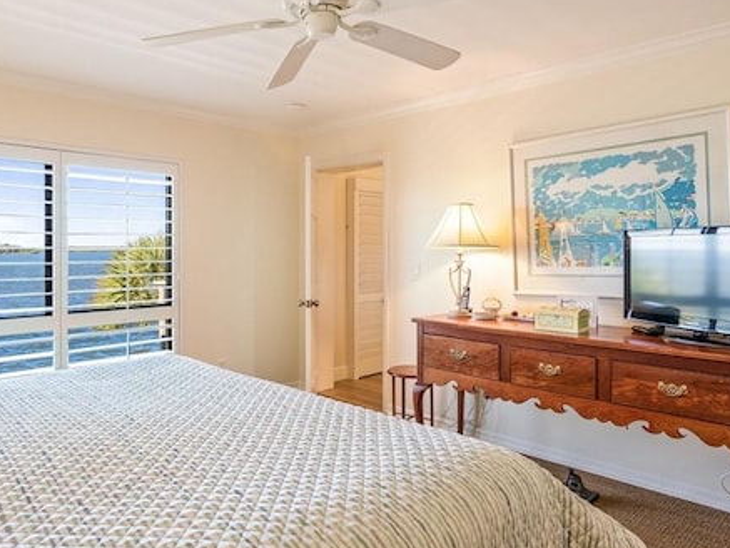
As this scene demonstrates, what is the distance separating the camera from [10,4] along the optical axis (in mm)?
2193

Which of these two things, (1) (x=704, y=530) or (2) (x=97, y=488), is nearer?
(2) (x=97, y=488)

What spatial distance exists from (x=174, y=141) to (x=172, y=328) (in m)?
1.44

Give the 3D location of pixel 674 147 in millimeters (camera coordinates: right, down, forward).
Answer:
(1588, -660, 2955)

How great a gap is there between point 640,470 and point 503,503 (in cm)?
226

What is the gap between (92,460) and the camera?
129 cm

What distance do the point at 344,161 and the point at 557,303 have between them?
2.02 meters

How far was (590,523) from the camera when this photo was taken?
1.47 metres

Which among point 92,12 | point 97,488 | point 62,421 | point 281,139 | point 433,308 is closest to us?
point 97,488

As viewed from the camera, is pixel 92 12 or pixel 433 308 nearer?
pixel 92 12

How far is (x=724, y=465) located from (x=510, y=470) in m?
2.11

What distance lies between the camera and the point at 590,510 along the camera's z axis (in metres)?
1.53

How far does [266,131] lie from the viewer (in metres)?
4.63

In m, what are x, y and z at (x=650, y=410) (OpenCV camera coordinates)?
(1.25, 0.60, 2.56)

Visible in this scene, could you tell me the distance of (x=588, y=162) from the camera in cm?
323

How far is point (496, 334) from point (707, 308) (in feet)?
3.09

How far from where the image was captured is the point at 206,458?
4.35ft

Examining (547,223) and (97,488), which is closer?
(97,488)

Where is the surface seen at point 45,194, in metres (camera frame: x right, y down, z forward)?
(-2.09, -0.52, 3.32)

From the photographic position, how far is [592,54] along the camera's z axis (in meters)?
3.12

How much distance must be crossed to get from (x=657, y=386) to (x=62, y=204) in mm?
3524

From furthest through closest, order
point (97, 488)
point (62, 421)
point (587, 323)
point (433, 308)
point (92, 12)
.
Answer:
point (433, 308)
point (587, 323)
point (92, 12)
point (62, 421)
point (97, 488)

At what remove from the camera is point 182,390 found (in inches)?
76.6
